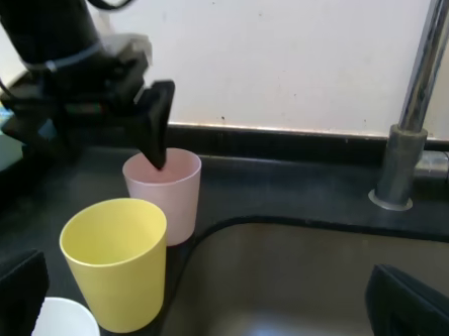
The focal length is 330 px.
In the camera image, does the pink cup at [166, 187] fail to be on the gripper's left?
no

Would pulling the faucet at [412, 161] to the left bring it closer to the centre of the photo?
yes

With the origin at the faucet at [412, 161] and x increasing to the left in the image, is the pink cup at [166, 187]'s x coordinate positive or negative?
positive

